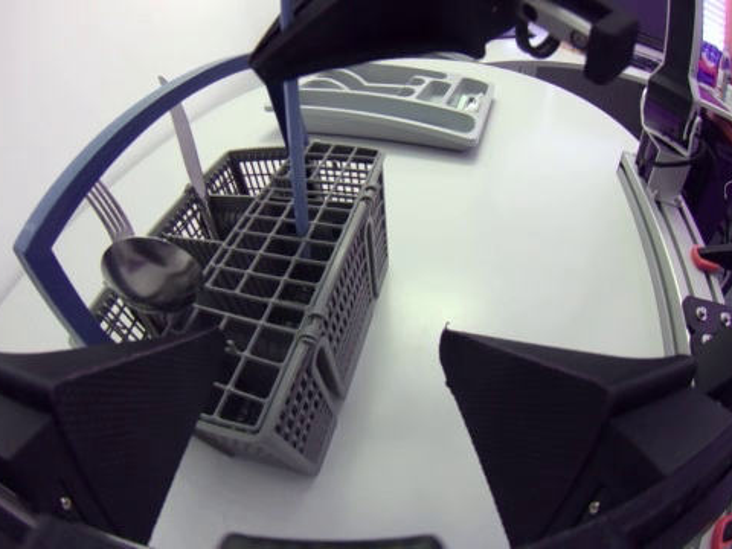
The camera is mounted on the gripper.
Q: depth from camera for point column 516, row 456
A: That's 0.065 m.
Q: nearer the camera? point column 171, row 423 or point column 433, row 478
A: Closer: point column 171, row 423
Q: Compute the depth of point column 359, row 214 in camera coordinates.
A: It's about 0.201 m away.
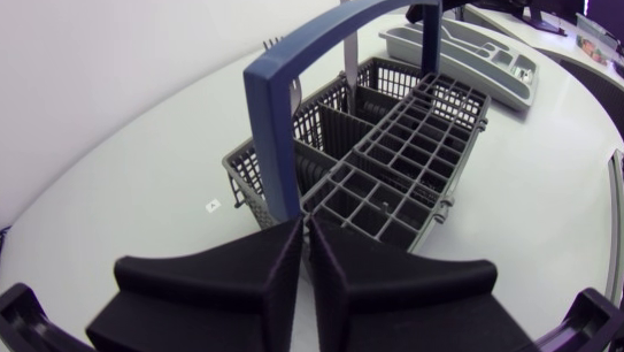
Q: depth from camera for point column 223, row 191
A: That's 0.328 m.
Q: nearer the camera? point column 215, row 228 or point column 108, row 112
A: Closer: point column 215, row 228
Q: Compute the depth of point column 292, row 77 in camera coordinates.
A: It's about 0.091 m away.
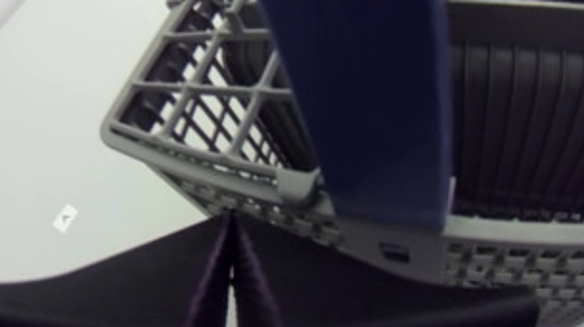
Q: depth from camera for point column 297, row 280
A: That's 0.061 m.
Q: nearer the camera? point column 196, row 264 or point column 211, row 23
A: Closer: point column 196, row 264
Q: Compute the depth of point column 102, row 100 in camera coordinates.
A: It's about 0.305 m away.
